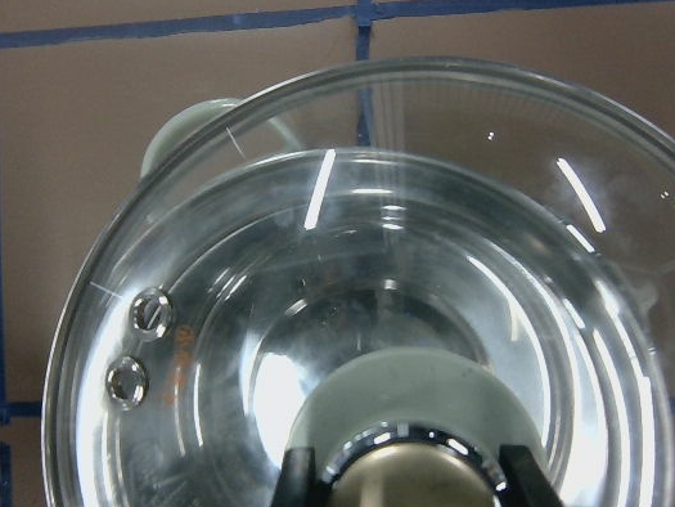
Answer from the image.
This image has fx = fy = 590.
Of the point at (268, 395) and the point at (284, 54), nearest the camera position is the point at (268, 395).
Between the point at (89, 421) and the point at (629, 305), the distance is 8 inches.
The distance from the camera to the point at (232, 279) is 9 inches.
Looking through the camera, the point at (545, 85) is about 8 inches away.
